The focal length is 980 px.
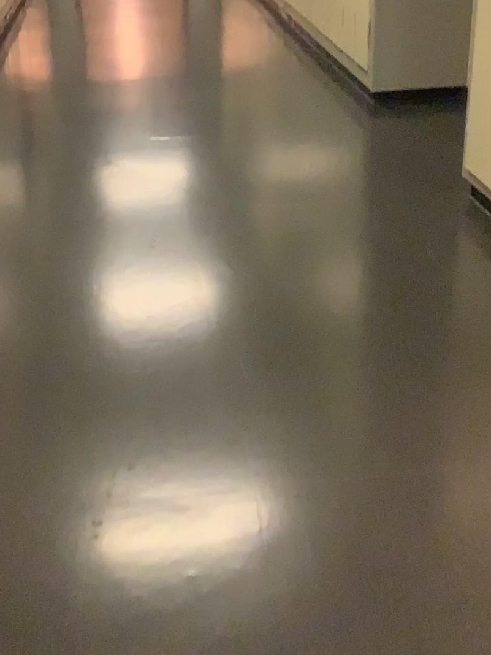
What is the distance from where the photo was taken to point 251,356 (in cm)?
288

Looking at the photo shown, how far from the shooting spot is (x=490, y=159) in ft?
11.8

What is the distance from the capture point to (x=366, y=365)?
2804mm

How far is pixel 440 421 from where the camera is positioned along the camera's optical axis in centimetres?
254

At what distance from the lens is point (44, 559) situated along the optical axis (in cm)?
210

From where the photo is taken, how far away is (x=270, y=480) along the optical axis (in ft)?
7.66

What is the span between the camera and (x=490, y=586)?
200cm

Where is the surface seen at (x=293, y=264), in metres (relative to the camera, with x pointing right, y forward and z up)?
(0.17, 3.46, 0.22)

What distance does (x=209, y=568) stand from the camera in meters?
2.07

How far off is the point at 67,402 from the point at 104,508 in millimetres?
487

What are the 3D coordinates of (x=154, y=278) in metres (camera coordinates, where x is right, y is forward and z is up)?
(-0.31, 3.37, 0.17)

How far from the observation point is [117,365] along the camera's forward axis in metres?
2.84

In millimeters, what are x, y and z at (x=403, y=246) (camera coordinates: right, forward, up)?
(579, 3581, 299)
